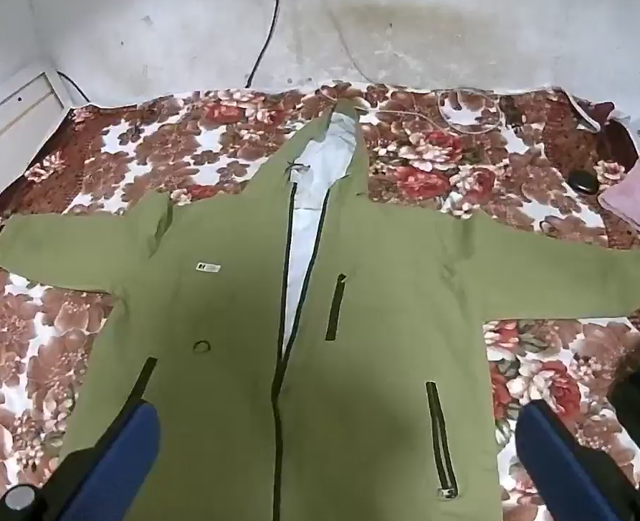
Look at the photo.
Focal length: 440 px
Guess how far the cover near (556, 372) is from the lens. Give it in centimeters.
63.4 centimeters
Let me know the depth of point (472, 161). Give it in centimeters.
108.0 centimeters
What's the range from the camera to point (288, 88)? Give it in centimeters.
132.9 centimeters
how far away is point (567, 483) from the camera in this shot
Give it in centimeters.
7.7 centimeters
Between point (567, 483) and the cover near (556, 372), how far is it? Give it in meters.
0.663 meters
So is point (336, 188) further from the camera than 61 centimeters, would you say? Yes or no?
yes
